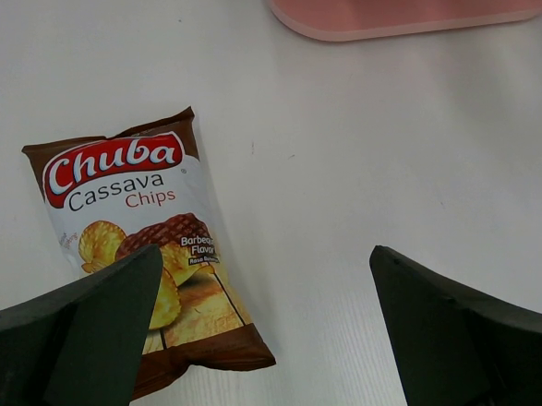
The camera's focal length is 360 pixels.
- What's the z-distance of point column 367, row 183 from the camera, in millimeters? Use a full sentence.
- In camera coordinates, point column 367, row 183 has a depth of 398 millimeters.
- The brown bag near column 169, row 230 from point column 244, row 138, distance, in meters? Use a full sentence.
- The straight-line distance between the brown bag near column 169, row 230 and point column 244, row 138 is 0.158 meters.
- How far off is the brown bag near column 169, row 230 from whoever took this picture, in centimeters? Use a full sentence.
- The brown bag near column 169, row 230 has a depth from the camera of 30.6 centimeters.
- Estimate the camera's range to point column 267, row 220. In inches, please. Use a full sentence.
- Along the camera's viewing axis, point column 267, row 220 is 15.2 inches out.
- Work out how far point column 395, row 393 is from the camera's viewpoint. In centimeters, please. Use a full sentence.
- Looking through the camera, point column 395, row 393 is about 33.0 centimeters away.
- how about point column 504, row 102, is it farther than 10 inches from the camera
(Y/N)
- Y
